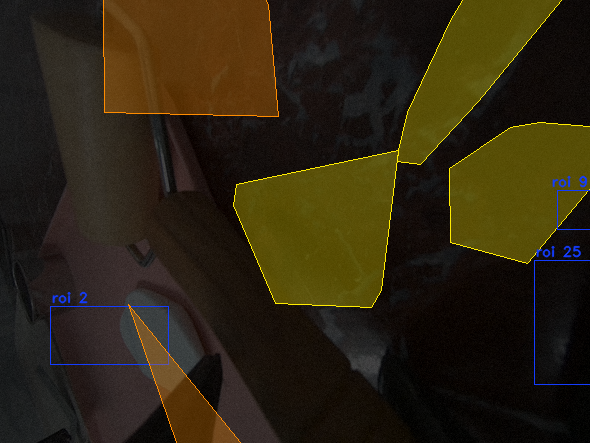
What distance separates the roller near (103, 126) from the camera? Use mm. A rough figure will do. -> 99 millimeters
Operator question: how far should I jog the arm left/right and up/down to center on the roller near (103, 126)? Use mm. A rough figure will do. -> left by 79 millimeters, then up by 75 millimeters
